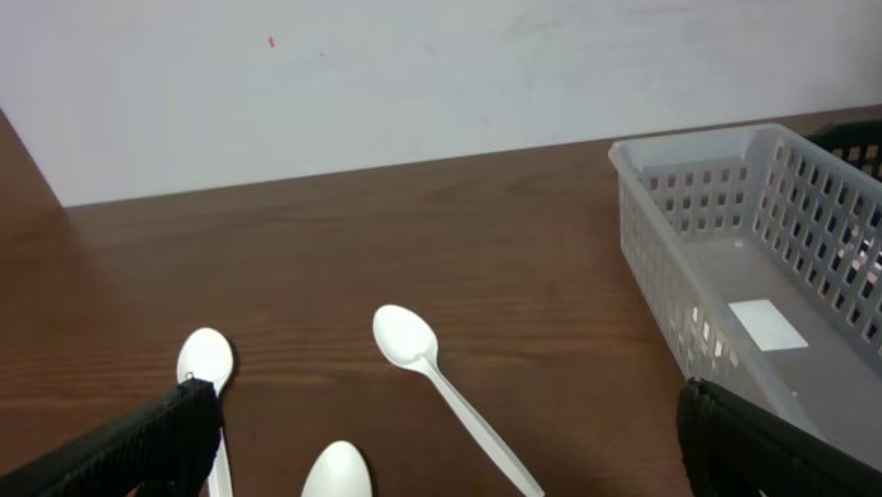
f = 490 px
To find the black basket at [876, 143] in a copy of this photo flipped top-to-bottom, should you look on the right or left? right
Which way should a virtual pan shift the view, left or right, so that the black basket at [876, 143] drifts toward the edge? left
